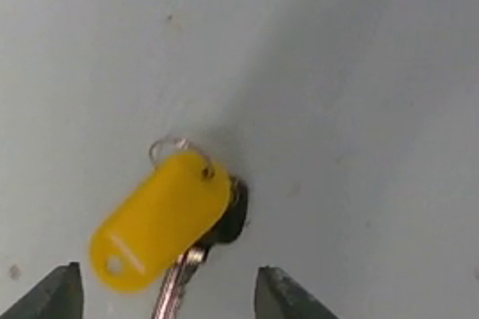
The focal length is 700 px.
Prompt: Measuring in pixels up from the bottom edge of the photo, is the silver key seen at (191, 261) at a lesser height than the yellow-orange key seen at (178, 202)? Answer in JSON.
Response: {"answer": "yes"}

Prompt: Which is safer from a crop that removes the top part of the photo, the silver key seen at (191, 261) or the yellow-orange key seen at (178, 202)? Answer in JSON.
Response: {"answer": "the silver key"}

